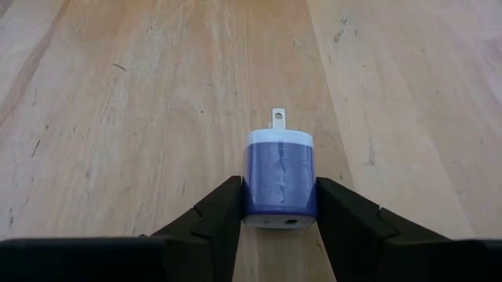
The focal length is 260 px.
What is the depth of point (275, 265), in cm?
10.3
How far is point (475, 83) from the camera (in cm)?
14.9
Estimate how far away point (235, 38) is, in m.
0.173
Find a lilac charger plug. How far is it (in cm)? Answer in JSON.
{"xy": [280, 186], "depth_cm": 8.8}
